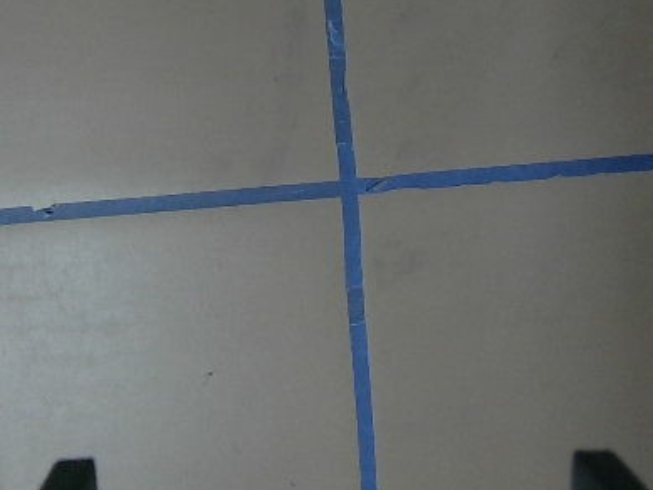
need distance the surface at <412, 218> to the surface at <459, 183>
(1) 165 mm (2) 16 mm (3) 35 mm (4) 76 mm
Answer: (3) 35 mm
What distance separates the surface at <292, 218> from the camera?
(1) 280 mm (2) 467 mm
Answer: (2) 467 mm
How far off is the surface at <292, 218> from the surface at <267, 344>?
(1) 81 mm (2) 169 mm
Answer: (1) 81 mm
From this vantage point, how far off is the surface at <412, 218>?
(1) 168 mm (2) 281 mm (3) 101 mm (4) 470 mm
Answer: (4) 470 mm
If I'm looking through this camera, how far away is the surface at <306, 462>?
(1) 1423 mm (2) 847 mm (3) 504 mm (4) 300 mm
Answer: (3) 504 mm
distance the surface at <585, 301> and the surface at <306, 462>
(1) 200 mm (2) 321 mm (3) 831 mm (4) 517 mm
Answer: (1) 200 mm
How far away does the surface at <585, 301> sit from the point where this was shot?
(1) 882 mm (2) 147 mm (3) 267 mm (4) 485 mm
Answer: (4) 485 mm
